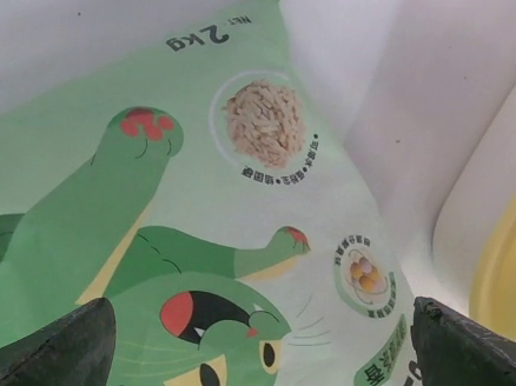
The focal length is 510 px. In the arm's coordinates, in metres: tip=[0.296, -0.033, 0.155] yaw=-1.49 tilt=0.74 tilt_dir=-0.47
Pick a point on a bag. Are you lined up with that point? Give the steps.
Bag: pixel (159, 192)
Going straight down, the gripper lands at: (197, 259)
Gap right in the picture ≈ -0.011 m
Gap up in the picture ≈ 0.026 m
Picture right, in the arm's axes = (cos(yaw), sin(yaw)) = (cos(-1.49), sin(-1.49)) = (0.081, -0.997)
Picture up, in the arm's axes = (-sin(yaw), cos(yaw)) = (0.997, 0.081)
Move = gap right * picture right + gap up * picture up = -0.011 * (0.081, -0.997) + 0.026 * (0.997, 0.081) = (0.025, 0.013) m
New position = tip + move = (0.296, -0.033) + (0.025, 0.013) = (0.321, -0.020) m
Length of the move = sqrt(0.025^2 + 0.013^2) = 0.028 m
Lined up (within 0.02 m)? 0.028 >= 0.02, so no
